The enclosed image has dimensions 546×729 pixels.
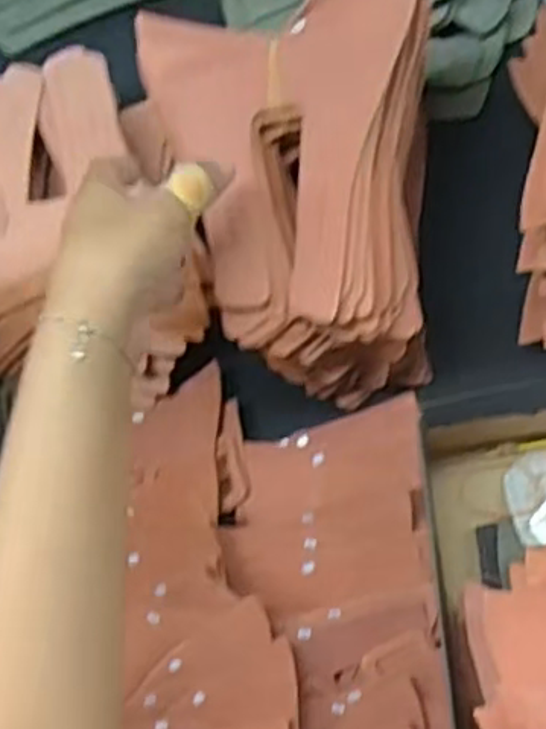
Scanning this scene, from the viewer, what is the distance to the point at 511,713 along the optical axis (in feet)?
1.383

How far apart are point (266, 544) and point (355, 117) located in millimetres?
267

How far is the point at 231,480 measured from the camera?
24.08 inches

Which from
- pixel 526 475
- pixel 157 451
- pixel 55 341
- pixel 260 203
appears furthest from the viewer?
pixel 157 451

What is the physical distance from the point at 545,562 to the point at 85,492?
0.323 metres

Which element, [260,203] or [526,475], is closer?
[260,203]

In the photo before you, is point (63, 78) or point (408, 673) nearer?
point (408, 673)

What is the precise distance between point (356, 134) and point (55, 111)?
242mm

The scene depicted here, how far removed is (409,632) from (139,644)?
0.175m

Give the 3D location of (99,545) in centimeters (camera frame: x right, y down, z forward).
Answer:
(-6.9, 7.3, 34.7)

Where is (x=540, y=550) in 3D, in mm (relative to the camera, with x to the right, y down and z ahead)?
(176, 121, 547)

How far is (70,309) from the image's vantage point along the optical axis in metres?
0.369

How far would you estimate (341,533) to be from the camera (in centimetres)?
54.9

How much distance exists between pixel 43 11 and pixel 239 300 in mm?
397

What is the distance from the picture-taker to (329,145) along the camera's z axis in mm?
487

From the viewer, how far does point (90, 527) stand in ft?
1.138

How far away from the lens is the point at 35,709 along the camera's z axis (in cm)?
29.8

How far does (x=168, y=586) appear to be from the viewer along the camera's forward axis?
56.2 cm

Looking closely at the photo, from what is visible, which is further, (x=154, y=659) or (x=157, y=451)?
(x=157, y=451)

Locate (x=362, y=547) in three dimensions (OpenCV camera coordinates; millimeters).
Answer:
(57, 116, 539)

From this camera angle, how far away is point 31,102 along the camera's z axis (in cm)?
64.1

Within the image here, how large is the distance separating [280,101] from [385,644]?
32.2cm

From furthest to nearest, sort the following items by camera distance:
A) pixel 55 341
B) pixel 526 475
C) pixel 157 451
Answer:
pixel 157 451 → pixel 526 475 → pixel 55 341
